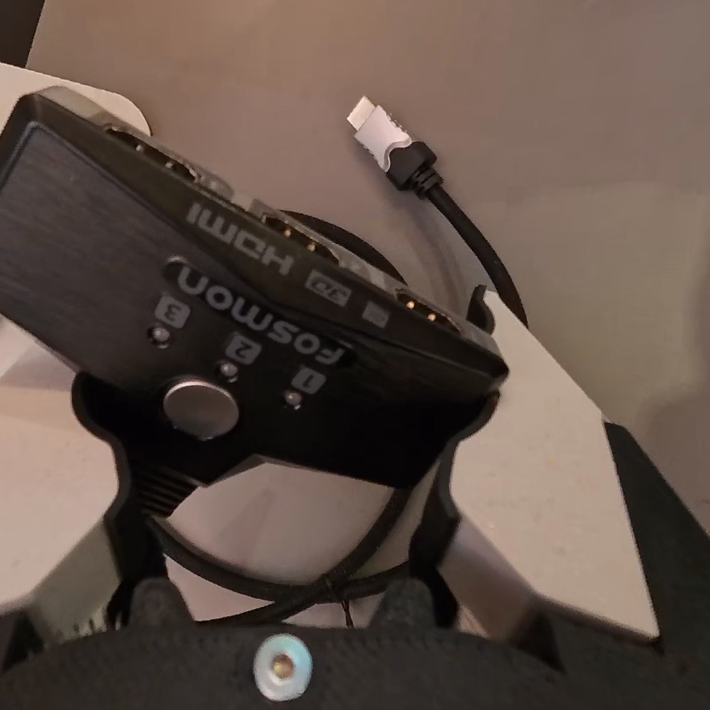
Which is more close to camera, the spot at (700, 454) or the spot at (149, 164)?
The spot at (149, 164).

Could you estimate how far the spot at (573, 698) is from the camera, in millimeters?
About 52 millimeters.

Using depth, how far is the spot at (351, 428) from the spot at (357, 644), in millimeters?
About 44 millimeters.

